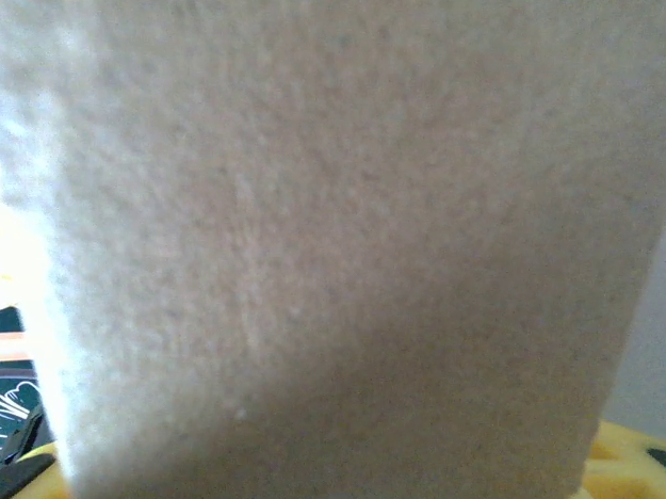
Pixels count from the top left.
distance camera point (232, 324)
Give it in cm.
5.1 cm

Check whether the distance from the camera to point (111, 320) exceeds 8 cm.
no

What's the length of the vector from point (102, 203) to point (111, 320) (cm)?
1.4 cm

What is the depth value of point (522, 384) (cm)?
5.7 cm

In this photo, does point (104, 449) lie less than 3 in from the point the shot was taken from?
yes

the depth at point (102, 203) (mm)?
46 mm

